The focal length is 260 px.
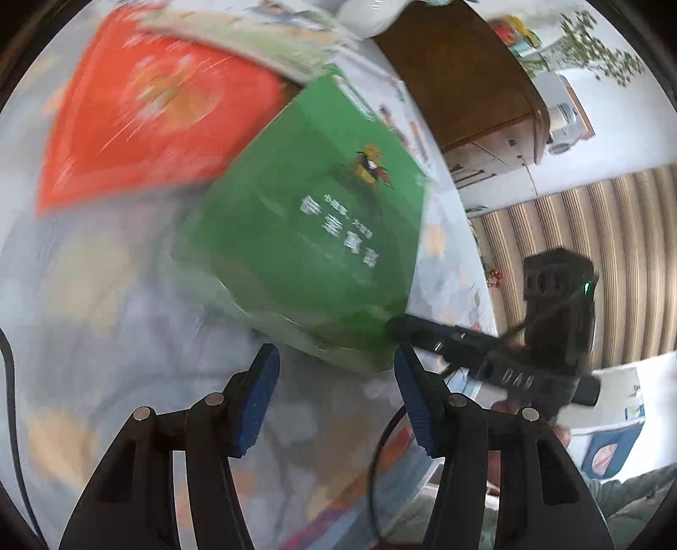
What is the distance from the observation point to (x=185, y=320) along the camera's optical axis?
0.402 feet

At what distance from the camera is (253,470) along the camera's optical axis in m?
0.127

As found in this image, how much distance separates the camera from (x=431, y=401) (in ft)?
0.254

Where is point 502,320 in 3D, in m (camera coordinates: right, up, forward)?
(1.135, -0.270, 1.505)

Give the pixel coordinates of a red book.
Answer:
(160, 110)

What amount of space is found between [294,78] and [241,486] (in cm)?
32.6

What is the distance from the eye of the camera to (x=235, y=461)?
0.121 meters

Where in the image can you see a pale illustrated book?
[253,38]

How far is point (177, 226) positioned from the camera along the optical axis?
12.5cm

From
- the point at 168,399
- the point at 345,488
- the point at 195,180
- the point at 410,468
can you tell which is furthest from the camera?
the point at 410,468

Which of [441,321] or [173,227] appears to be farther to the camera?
[441,321]

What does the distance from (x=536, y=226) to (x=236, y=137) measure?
65.43 inches

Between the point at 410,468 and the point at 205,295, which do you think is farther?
the point at 410,468

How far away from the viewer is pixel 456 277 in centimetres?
34.8

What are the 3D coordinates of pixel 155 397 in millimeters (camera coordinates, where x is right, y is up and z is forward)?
(-95, -61, 102)

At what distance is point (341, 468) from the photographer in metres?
0.170

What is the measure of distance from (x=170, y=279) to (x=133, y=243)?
0.030m

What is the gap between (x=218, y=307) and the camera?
0.135 metres

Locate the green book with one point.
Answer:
(321,236)

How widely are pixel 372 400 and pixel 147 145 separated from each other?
25.2 centimetres
